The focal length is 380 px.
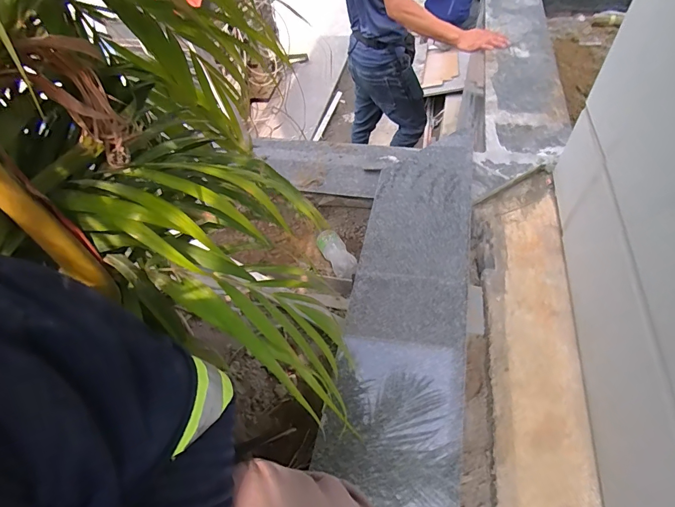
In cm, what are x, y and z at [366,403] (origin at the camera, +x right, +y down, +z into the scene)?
(4.7, 24.1, 61.1)

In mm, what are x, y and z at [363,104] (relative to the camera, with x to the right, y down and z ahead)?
(140, -812, 2083)

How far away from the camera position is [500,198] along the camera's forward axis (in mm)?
972

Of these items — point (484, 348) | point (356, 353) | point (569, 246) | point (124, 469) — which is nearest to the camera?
point (124, 469)

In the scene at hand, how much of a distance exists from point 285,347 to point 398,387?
0.34 meters

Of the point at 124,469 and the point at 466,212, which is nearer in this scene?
the point at 124,469

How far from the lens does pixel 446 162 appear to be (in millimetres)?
946

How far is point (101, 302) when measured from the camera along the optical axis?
0.21 meters

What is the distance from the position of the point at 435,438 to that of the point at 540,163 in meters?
0.77

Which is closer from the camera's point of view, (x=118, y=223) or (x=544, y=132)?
(x=118, y=223)

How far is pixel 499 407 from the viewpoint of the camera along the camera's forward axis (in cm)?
65.7

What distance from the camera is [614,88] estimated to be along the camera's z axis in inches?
28.88

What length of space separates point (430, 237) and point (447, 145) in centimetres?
32.9

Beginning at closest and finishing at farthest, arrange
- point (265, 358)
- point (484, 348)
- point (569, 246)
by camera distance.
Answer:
point (265, 358)
point (484, 348)
point (569, 246)

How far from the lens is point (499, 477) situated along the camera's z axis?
59.5cm

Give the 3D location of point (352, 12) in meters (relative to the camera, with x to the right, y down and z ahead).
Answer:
(0.068, -1.079, 1.708)

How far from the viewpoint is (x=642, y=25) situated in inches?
26.23

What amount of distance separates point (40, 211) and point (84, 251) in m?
0.05

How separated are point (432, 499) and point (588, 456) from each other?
0.894ft

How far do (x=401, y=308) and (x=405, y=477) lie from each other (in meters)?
0.27

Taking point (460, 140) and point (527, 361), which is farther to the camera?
point (460, 140)

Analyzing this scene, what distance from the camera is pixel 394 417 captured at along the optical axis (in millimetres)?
596

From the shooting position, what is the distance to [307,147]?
111.1cm
